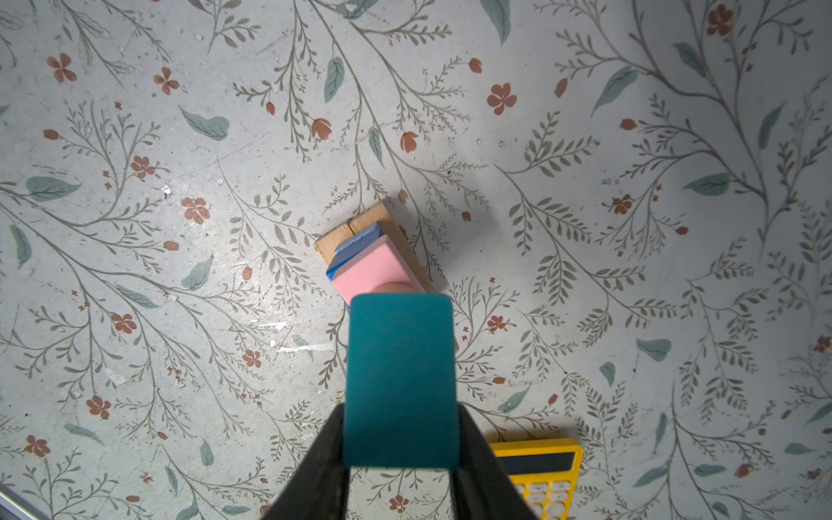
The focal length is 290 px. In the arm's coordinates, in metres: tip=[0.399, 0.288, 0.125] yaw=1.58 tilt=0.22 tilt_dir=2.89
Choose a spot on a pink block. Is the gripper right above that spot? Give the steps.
Pink block: pixel (374, 270)
Going straight down, the gripper lands at: (389, 287)
Error right in the picture: about -0.008 m
Error up in the picture: about 0.036 m
Picture right, in the arm's axes = (cos(yaw), sin(yaw)) = (cos(1.58), sin(1.58)) = (-0.009, 1.000)
Picture up, in the arm's axes = (-sin(yaw), cos(yaw)) = (-1.000, -0.009)
Move = error right * picture right + error up * picture up = -0.008 * (-0.009, 1.000) + 0.036 * (-1.000, -0.009) = (-0.036, -0.008) m
Goal = tip + move = (0.399, 0.288) + (-0.036, -0.008) = (0.363, 0.280) m
Distance to move = sqrt((-0.036)^2 + (-0.008)^2) = 0.037 m
Lined up (within 0.02 m)? 0.037 >= 0.02, so no
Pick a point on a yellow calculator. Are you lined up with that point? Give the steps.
Yellow calculator: pixel (540, 472)
Going straight down, the gripper lands at: (389, 287)
Error right in the picture: about 0.121 m
Error up in the picture: about -0.148 m
Picture right, in the arm's axes = (cos(yaw), sin(yaw)) = (cos(1.58), sin(1.58)) = (-0.009, 1.000)
Picture up, in the arm's axes = (-sin(yaw), cos(yaw)) = (-1.000, -0.009)
Move = error right * picture right + error up * picture up = 0.121 * (-0.009, 1.000) + (-0.148) * (-1.000, -0.009) = (0.147, 0.122) m
Goal = tip + move = (0.399, 0.288) + (0.147, 0.122) = (0.546, 0.410) m
Distance to move = sqrt(0.147^2 + 0.122^2) = 0.191 m
Lined up (within 0.02 m)? 0.191 >= 0.02, so no
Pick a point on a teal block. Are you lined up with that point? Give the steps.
Teal block: pixel (401, 378)
Going straight down, the gripper lands at: (389, 287)
Error right in the picture: about 0.000 m
Error up in the picture: about 0.023 m (measured parallel to the ground, though from here the point appears below the landing spot)
Picture right, in the arm's axes = (cos(yaw), sin(yaw)) = (cos(1.58), sin(1.58)) = (-0.009, 1.000)
Picture up, in the arm's axes = (-sin(yaw), cos(yaw)) = (-1.000, -0.009)
Move = error right * picture right + error up * picture up = 0.000 * (-0.009, 1.000) + 0.023 * (-1.000, -0.009) = (-0.023, 0.000) m
Goal = tip + move = (0.399, 0.288) + (-0.023, 0.000) = (0.376, 0.288) m
Distance to move = sqrt((-0.023)^2 + 0.000^2) = 0.023 m
Lined up (within 0.02 m)? 0.023 >= 0.02, so no
